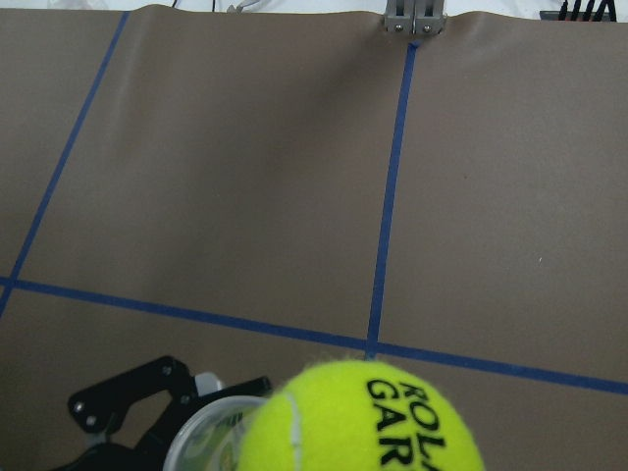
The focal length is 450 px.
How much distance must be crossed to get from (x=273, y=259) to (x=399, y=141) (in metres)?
0.187

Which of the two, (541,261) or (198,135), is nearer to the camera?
(541,261)

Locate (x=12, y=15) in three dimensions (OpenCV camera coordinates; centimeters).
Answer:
(-44.5, -32.2, 66.2)

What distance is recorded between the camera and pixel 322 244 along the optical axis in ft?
1.521

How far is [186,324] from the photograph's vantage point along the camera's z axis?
0.454 meters

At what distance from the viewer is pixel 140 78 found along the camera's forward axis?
580 mm

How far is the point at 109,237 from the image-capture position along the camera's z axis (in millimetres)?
504

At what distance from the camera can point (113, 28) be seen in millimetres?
620

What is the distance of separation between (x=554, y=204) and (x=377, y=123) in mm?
201

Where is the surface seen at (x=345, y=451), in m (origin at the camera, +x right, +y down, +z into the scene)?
(0.007, 0.049, 0.102)

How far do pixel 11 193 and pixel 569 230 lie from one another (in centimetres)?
62.2

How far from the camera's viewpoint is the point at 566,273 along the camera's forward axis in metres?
0.418

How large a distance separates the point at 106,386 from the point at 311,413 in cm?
18.0

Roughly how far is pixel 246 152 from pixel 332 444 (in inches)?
17.53

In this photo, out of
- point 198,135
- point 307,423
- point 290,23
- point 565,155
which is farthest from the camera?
point 290,23

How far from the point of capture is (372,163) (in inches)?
19.23

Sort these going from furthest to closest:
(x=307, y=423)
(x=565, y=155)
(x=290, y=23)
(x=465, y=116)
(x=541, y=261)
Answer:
1. (x=290, y=23)
2. (x=465, y=116)
3. (x=565, y=155)
4. (x=541, y=261)
5. (x=307, y=423)

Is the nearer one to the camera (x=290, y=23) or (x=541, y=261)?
(x=541, y=261)

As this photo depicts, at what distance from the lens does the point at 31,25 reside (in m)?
0.648

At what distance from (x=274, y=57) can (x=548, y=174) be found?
34.3 cm

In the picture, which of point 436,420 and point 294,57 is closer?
point 436,420

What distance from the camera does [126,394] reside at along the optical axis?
24.3cm

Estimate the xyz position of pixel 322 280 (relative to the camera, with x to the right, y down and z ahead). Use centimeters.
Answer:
(0.8, 4.6, 45.0)
